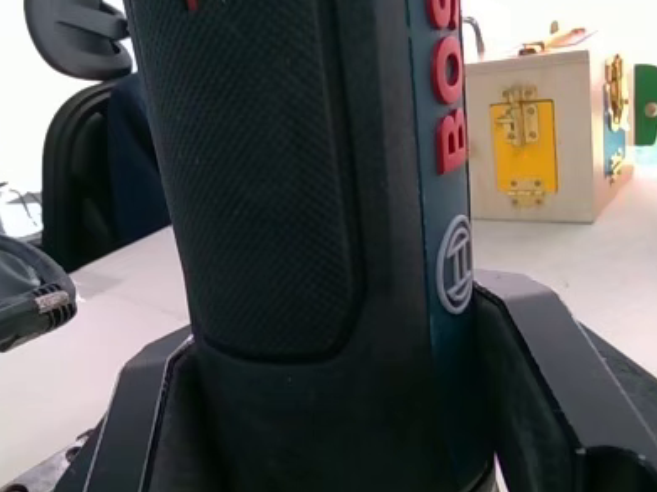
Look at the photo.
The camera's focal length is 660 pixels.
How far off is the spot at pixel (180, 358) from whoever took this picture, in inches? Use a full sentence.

The spot at pixel (180, 358) sits 3.1 inches from the camera.

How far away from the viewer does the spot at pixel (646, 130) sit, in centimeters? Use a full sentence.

Looking through the camera, the spot at pixel (646, 130) is about 60.2 centimeters away.

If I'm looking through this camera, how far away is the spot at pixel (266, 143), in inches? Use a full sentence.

From the viewpoint of this photo, the spot at pixel (266, 143) is 2.5 inches away.

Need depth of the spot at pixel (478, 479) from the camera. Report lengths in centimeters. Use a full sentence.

The camera sees the spot at pixel (478, 479) at a depth of 8.3 centimeters.

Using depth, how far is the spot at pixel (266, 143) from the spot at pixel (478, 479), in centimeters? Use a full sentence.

The Euclidean distance from the spot at pixel (266, 143) to the spot at pixel (478, 479) measures 5.0 centimeters.

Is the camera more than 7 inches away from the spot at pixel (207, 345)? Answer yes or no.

no

